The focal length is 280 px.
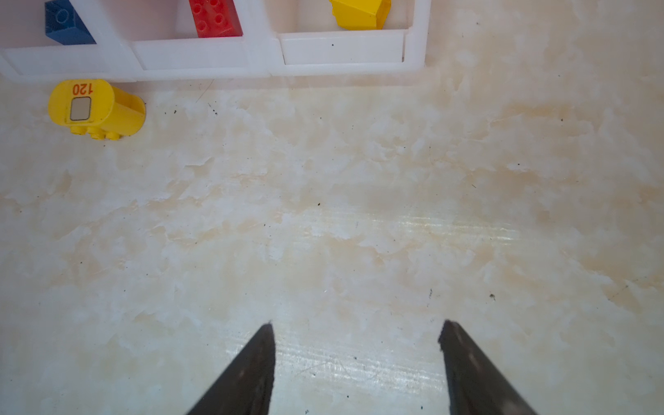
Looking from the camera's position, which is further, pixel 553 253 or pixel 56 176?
pixel 56 176

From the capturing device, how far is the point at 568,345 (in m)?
0.19

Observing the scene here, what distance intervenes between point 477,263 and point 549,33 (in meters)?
0.18

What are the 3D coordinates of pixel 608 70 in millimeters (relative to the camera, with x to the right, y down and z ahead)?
(218, -101, 189)

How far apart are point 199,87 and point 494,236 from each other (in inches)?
11.20

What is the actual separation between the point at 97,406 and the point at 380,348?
0.25 metres

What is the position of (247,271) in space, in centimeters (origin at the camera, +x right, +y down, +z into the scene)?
(-6.9, 4.9, 24.6)

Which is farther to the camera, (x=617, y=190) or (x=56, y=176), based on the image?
(x=56, y=176)

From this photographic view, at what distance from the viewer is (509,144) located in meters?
0.20

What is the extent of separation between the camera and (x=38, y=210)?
292 millimetres

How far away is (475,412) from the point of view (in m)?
0.07

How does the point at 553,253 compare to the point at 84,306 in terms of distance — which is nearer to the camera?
the point at 553,253

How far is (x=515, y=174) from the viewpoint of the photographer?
0.20 metres

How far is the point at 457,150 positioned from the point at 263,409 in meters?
0.20

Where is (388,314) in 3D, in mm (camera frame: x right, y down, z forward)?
(46, 78, 221)

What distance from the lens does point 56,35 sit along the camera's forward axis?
26.8cm

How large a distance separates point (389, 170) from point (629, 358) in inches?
8.28

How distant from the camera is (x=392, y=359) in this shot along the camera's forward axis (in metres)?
0.22

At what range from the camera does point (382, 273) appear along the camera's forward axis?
0.730ft

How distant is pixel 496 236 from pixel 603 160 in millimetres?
98

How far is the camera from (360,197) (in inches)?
8.96
